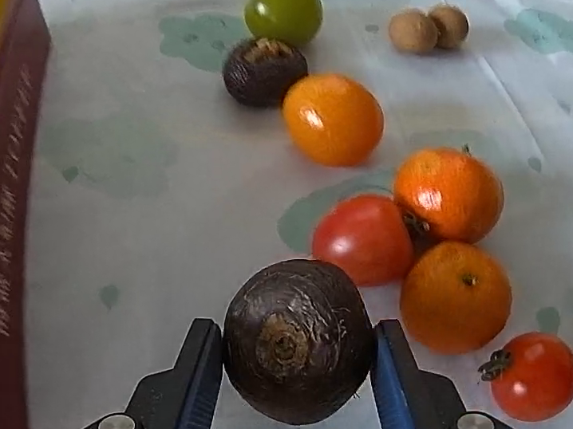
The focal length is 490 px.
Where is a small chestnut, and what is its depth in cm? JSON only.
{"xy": [265, 70], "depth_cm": 19.7}
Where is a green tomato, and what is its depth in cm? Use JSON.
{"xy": [282, 8], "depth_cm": 20.9}
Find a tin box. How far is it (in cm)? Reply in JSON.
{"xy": [12, 185], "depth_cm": 15.9}
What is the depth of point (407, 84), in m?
0.23
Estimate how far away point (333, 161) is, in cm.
18.2
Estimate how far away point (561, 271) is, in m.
0.18
